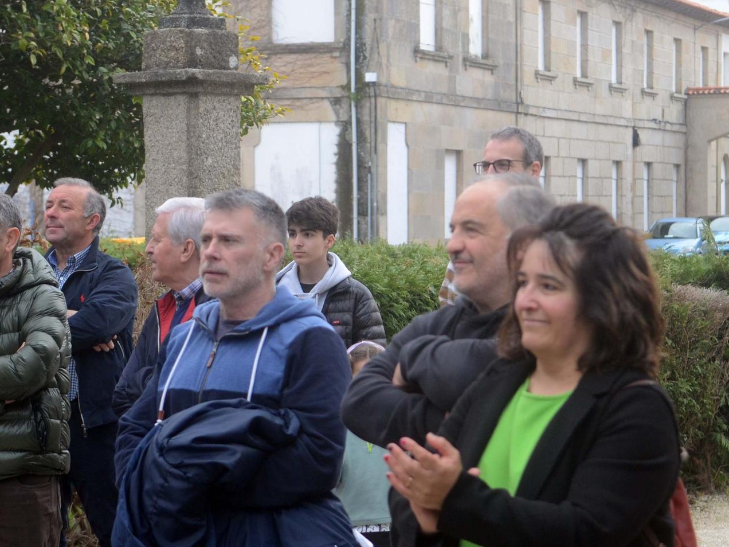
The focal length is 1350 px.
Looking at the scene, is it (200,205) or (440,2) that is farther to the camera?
(440,2)

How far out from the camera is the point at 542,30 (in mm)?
37129

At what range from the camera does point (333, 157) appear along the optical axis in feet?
101

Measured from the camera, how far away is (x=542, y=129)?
1453 inches

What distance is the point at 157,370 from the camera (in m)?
4.24

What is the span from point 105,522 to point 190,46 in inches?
127

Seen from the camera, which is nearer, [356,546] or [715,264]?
[356,546]

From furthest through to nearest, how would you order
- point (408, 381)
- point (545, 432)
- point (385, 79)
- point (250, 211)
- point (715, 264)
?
point (385, 79) > point (715, 264) > point (250, 211) > point (408, 381) > point (545, 432)

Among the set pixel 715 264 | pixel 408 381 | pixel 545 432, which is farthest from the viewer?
pixel 715 264

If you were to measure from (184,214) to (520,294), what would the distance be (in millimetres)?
2690

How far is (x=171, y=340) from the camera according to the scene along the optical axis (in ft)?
13.6

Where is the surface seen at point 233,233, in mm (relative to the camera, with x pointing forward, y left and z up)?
(3921, 377, 115)

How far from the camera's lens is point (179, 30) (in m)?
8.08

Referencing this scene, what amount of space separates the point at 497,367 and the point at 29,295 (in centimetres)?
271

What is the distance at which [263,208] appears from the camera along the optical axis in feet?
13.1

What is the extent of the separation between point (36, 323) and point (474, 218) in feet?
7.80

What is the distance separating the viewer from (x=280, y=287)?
4171 mm

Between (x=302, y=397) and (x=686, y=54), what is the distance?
4428 centimetres

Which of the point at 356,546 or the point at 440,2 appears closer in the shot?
the point at 356,546

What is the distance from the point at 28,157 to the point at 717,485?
683 centimetres

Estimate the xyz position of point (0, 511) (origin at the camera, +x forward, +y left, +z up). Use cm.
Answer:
(507, 135, -88)

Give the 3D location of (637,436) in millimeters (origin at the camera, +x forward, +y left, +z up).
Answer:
(2695, -548, -326)

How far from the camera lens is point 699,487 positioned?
374 inches
